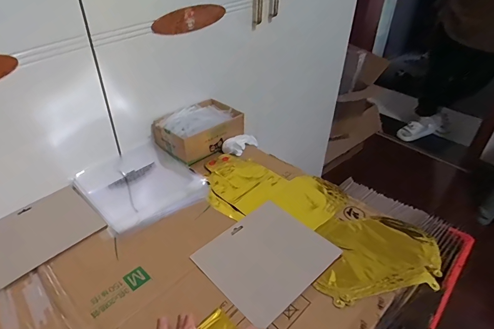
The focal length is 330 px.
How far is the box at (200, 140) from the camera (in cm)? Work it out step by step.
Edges: (161, 148), (239, 111)
Physical size ≈ 20.5 cm
Size in pixels = √((239 - 161)² + (148 - 111)²) = 86 px
Depth = focal length × physical size / size in pixels = 330 × 20.5 / 86 = 78.7 cm
